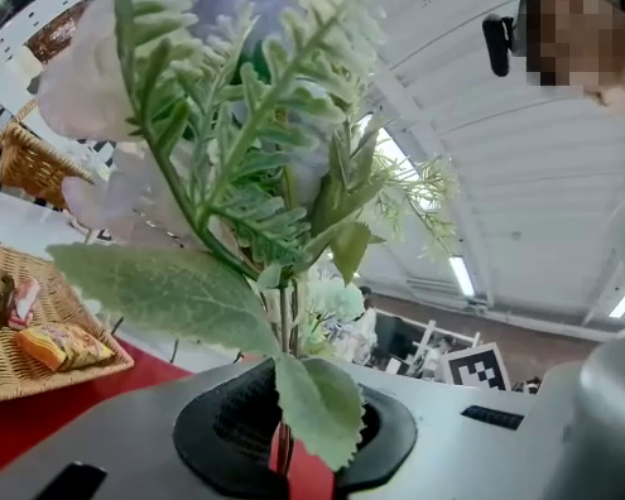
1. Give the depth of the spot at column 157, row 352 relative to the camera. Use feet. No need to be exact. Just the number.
4
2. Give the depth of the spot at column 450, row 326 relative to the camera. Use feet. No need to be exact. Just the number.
12
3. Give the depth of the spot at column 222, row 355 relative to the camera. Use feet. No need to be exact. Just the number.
6
